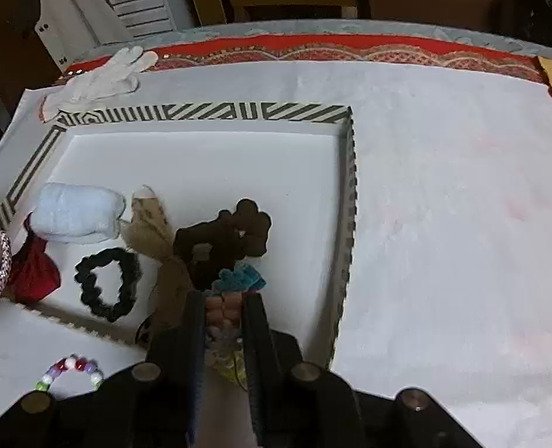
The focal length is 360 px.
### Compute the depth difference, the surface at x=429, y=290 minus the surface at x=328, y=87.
-13 cm.

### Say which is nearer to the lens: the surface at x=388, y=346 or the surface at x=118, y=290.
The surface at x=388, y=346.

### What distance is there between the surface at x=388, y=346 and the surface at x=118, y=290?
21 cm.

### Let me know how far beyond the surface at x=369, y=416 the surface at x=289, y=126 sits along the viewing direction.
25 cm.

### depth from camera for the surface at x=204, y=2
89 cm.

